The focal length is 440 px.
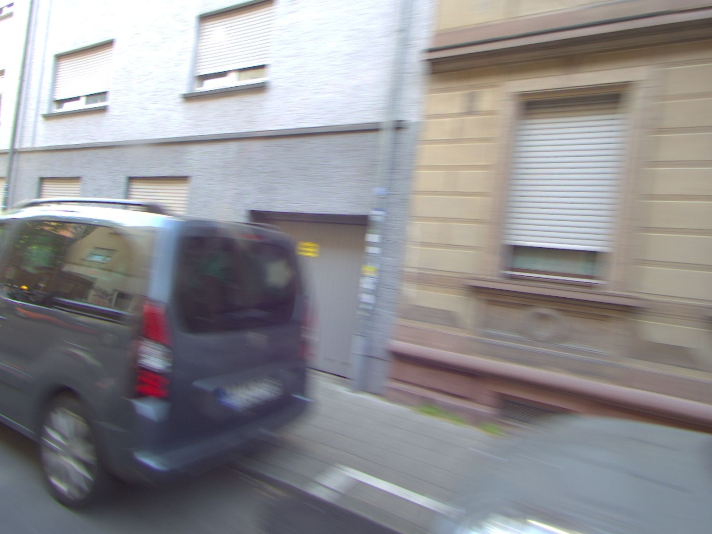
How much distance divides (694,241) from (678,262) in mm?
215

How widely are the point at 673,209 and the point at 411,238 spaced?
2539 mm

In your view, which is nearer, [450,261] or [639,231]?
[639,231]

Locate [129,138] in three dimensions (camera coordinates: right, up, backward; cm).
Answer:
(-436, 237, -827)

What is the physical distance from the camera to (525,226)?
197 inches

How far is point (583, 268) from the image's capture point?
4.82m

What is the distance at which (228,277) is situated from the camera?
274 cm

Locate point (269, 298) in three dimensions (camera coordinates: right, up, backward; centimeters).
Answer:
(-60, -21, -299)

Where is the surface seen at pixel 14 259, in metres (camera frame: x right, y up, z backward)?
(-2.39, 0.05, -2.94)

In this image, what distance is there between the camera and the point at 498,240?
496 cm

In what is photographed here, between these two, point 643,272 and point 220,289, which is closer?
point 220,289

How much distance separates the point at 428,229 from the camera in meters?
5.32

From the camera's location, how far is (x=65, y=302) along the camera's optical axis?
2.54 metres

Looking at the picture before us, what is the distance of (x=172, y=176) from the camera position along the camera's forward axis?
7.59 meters

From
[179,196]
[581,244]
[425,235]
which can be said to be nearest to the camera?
[581,244]

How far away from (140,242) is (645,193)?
14.5 feet

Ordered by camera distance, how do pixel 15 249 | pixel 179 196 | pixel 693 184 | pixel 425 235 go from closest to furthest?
pixel 15 249 < pixel 693 184 < pixel 425 235 < pixel 179 196

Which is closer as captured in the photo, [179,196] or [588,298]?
[588,298]

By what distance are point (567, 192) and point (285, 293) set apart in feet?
11.0

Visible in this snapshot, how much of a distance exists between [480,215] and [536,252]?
2.40ft

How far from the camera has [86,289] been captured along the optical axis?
2.44 meters

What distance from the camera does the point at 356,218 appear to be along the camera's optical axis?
20.0 feet

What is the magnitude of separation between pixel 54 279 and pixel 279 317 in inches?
56.2
